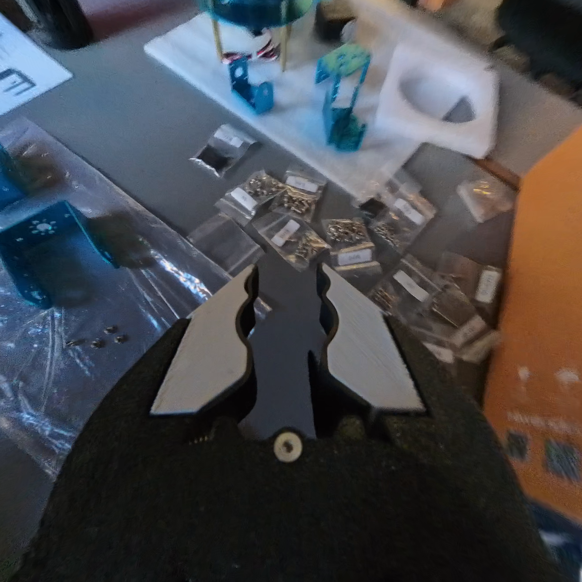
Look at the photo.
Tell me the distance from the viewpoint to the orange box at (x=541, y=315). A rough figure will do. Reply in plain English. It's roughly 17 cm from the lens.
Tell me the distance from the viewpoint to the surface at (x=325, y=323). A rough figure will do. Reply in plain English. It's roughly 11 cm from the lens.
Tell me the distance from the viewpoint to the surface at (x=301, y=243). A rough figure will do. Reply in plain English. It's roughly 22 cm from the lens.
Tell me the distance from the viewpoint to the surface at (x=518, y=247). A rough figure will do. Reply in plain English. It's roughly 22 cm from the lens.
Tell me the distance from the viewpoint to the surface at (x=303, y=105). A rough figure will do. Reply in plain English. It's roughly 27 cm from the lens.
